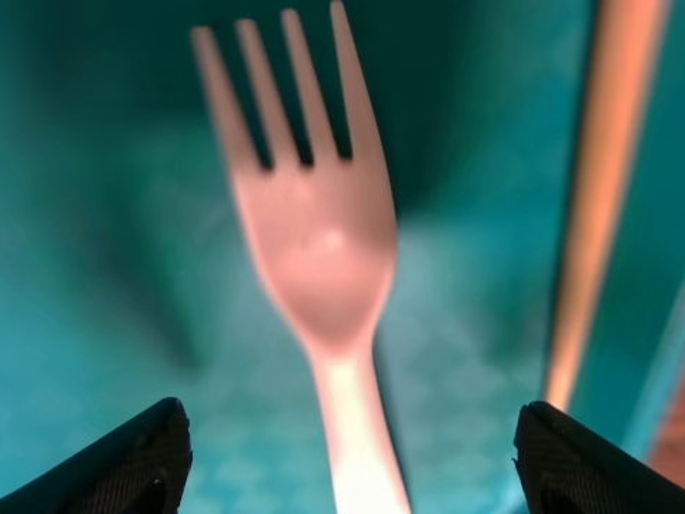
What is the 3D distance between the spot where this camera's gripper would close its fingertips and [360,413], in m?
0.02

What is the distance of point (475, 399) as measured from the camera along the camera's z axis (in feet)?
0.36

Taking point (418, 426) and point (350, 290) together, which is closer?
point (350, 290)

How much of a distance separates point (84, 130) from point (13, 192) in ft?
0.06

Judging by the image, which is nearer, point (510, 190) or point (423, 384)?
point (510, 190)

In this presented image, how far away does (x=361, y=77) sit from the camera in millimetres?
71

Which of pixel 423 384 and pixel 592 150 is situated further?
pixel 423 384

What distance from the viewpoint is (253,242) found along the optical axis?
0.09 metres

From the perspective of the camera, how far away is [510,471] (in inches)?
5.10

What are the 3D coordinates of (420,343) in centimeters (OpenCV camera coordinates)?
(1.7, 1.9, 9.9)

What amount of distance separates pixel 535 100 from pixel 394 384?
0.221 feet

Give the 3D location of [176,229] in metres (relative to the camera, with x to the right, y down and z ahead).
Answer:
(-0.030, -0.005, 0.085)

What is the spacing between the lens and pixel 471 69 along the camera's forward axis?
70 millimetres

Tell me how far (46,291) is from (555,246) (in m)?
0.10

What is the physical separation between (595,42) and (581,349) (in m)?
0.06

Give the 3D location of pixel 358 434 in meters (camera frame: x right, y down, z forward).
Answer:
(0.004, 0.044, 0.114)

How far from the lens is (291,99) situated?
0.242 ft

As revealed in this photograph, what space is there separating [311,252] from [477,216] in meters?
0.03

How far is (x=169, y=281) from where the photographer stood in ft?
0.30

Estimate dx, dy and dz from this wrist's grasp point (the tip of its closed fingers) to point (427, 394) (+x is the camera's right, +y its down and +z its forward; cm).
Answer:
(1.8, -0.2, 1.4)

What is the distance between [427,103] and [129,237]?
58mm

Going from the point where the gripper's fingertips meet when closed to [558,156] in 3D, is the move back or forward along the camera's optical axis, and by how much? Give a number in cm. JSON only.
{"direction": "back", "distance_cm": 1.8}

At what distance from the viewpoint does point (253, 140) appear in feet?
0.25

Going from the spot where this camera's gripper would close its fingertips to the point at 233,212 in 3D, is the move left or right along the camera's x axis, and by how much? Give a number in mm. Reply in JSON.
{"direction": "left", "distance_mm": 21}

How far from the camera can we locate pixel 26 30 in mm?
68
